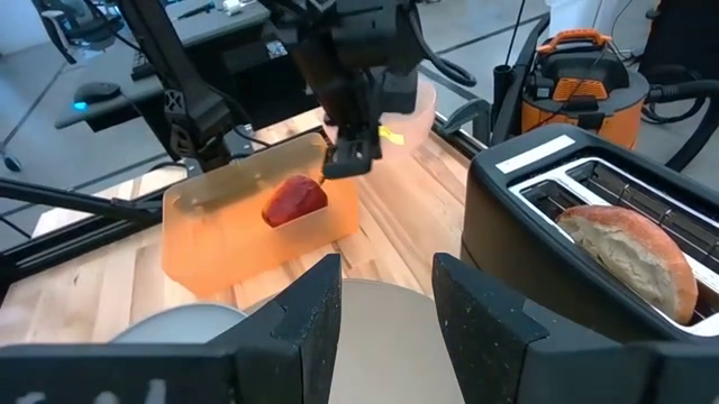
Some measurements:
Prompt: How wide should I open the fingers to get around the bagel at (629, 264) (mm)? Roughly is fine. Just the number.
Response: 37

